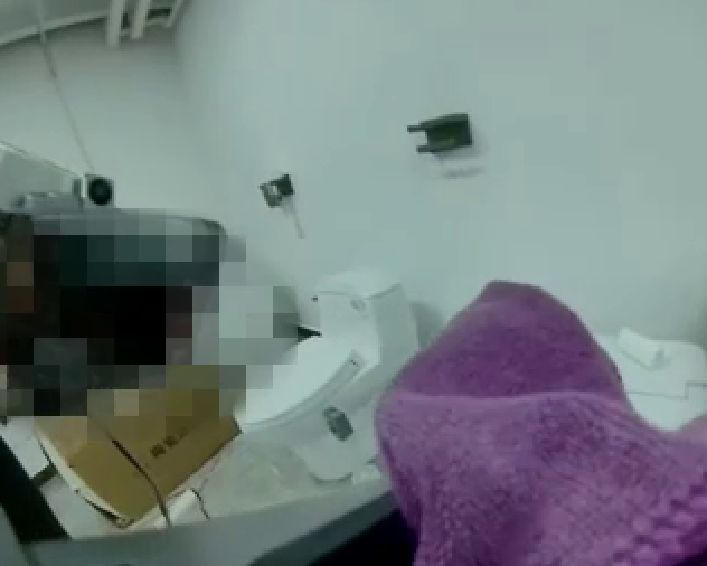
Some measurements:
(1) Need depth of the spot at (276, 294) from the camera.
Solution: 90.5 inches
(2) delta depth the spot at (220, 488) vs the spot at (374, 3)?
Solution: 16.6 inches
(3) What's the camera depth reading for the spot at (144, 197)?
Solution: 88.4 inches
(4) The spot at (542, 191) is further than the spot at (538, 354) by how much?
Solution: 28.7 inches
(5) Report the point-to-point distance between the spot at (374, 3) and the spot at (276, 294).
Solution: 68.6 inches
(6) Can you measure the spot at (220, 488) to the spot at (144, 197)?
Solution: 73.8 inches
